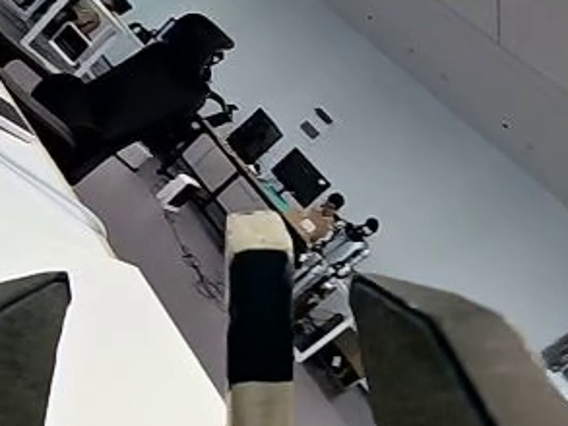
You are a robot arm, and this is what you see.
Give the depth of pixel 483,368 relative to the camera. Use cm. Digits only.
6.5

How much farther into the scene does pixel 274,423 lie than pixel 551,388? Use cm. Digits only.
4.9

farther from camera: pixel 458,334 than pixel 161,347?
no

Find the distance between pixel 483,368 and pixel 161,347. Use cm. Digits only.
58.2

